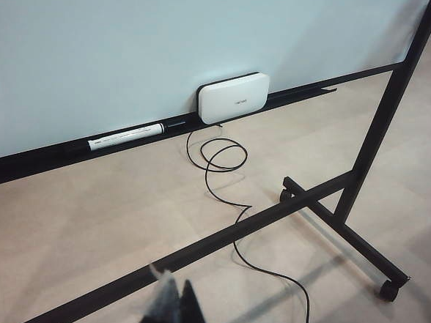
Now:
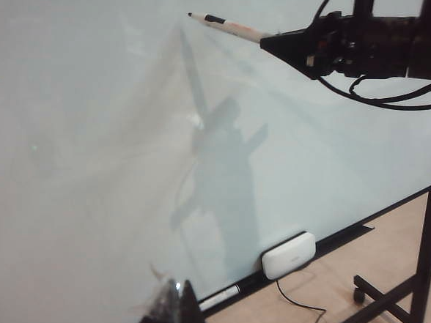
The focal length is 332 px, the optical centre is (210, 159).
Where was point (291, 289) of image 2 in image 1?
[218, 187]
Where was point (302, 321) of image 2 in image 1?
[226, 216]
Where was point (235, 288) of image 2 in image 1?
[158, 126]
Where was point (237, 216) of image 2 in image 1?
[172, 12]
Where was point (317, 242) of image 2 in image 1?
[268, 93]
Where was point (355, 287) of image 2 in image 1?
[284, 188]
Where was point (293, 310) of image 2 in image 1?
[218, 205]
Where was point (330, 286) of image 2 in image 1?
[259, 187]
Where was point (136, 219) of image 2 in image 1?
out of view
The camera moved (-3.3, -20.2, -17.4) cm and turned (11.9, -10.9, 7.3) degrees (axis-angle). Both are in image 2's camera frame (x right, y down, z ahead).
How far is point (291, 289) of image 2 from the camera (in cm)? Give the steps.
Same point in image 1: (218, 187)
Lens distortion: small
Corrected for the turn = (218, 187) rotated by (-11.9, 10.9, -7.3) degrees = (292, 255)
Shift in y = 255 - 289 = -34 px
Pixels from centre = 255 - 159 = 96 px
Depth = (focal length * move down - pixels from centre * move ahead) / shift = (332 * (-20.2) - 96 * (-17.4)) / (-34) = (-6706.4 - (-1670.4)) / (-34) = -5036 / (-34) = 148.1 cm
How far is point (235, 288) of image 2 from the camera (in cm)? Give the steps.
Same point in image 1: (158, 126)
Lens distortion: small
Corrected for the turn = (158, 126) rotated by (-11.9, 10.9, -7.3) degrees = (222, 198)
Shift in y = 198 - 288 = -90 px
Pixels from centre = 198 - 159 = 39 px
Depth = (focal length * move down - pixels from centre * move ahead) / shift = (332 * (-20.2) - 39 * (-17.4)) / (-90) = (-6706.4 - (-678.6)) / (-90) = -6027.8 / (-90) = 67.0 cm
